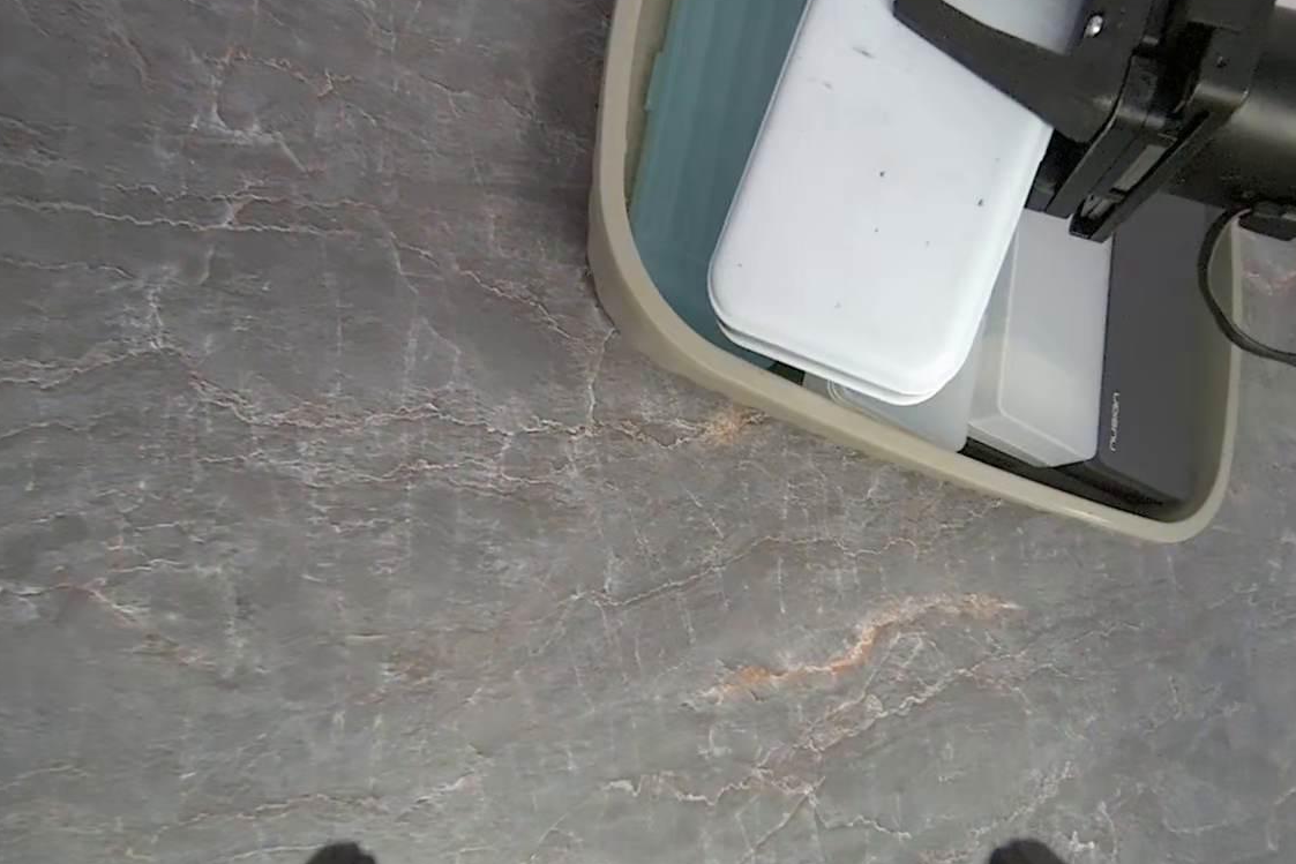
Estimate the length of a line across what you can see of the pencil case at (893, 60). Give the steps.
Actual size ≈ 7.9 cm
Endpoints: (799, 25), (1031, 112)
Apparent size = √((1031 - 799)² + (112 - 25)²) = 248 px
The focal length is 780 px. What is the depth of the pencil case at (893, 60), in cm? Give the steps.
Distance = focal length × actual size / apparent size = 780 × 7.9 / 248 = 24.8 cm
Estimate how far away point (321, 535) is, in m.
0.261
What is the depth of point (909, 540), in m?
0.374
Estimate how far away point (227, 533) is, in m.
0.250
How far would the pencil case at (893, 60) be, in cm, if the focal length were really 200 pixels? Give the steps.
Distance = focal length × actual size / apparent size = 200 × 7.9 / 248 = 6.4 cm
